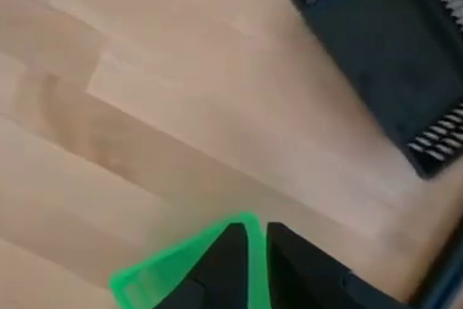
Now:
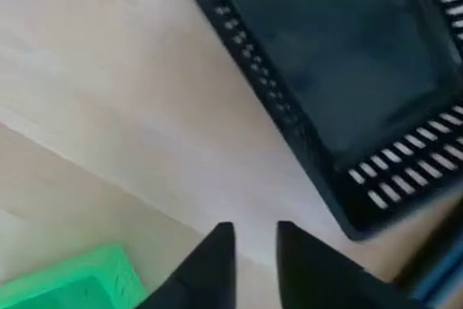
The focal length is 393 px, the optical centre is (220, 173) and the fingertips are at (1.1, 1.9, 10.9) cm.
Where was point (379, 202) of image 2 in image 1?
[437, 156]
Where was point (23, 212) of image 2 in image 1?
[165, 195]
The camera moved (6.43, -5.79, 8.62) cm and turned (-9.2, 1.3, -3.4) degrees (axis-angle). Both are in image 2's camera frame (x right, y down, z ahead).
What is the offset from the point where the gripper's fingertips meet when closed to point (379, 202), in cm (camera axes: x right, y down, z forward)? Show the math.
In image 1: (437, 156)
Lens distortion: small
Corrected for the turn = (437, 156) rotated by (9.2, -1.3, 3.4) degrees = (432, 105)
Shift in y = 105 - 202 = -97 px
Pixels from centre = 105 - 173 = -68 px
Depth = (focal length × move down - pixels from centre × move ahead) / shift = (393 × (-5.79) - (-68) × 8.62) / (-97) = (-2275.47 - (-586.16)) / (-97) = -1689.31 / (-97) = 17.4 cm
Right of the camera = (x - centre x) × depth / focal length = (379 - 220) × 17.4 / 393 = 7.0 cm
Down from the camera = (y - centre y) × depth / focal length = (202 - 173) × 17.4 / 393 = 1.3 cm
From the fingertips = (right, down, depth) - fingertips = (7.0, 1.3, 17.4) - (1.1, 1.9, 10.9) = (5.9, -0.6, 6.5) cm
Would the fingertips close on that exact spot? no
